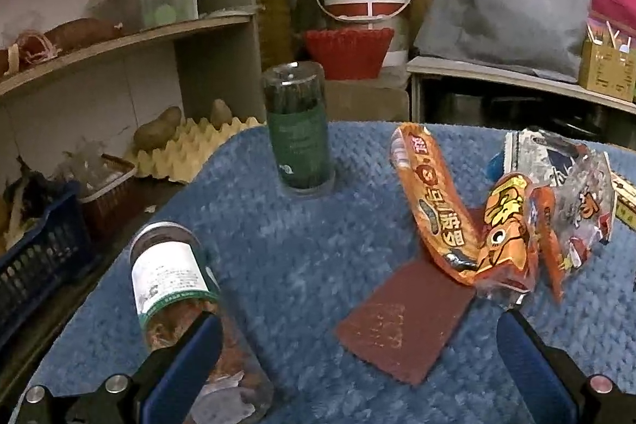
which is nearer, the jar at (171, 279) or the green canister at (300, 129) the jar
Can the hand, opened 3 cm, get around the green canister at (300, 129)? no
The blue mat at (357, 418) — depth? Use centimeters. 15.3 cm
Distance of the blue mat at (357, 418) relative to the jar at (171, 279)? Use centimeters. 12.8 cm
